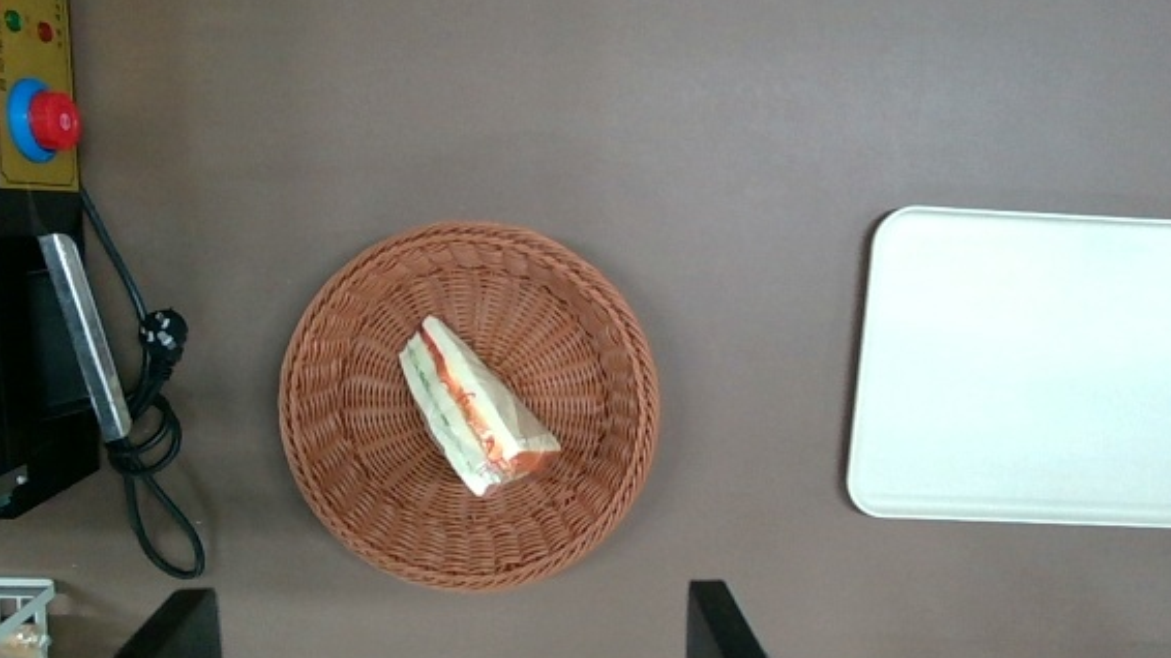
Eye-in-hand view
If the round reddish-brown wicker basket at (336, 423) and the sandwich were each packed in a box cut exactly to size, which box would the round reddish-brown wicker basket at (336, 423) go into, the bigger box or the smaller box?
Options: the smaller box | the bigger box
the bigger box
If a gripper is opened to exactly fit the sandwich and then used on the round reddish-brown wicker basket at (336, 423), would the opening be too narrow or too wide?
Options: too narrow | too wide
too narrow
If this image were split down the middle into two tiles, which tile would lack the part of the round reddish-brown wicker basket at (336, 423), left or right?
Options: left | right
right
